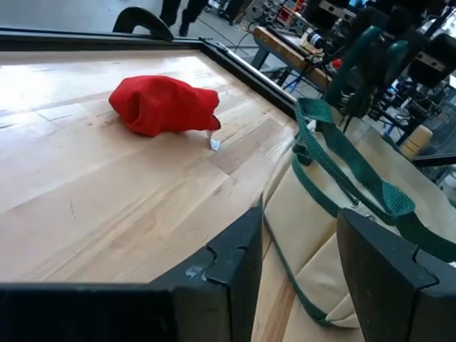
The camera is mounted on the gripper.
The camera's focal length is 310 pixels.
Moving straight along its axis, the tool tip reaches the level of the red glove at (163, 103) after 10.3 in.
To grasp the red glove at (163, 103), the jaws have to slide left.
